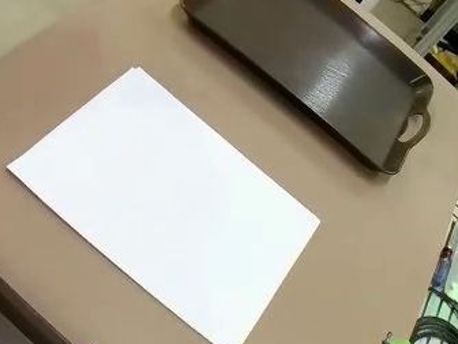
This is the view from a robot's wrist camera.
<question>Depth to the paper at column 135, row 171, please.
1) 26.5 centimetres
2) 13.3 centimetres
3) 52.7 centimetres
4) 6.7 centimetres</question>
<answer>3</answer>
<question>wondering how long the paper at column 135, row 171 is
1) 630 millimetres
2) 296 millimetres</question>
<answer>2</answer>
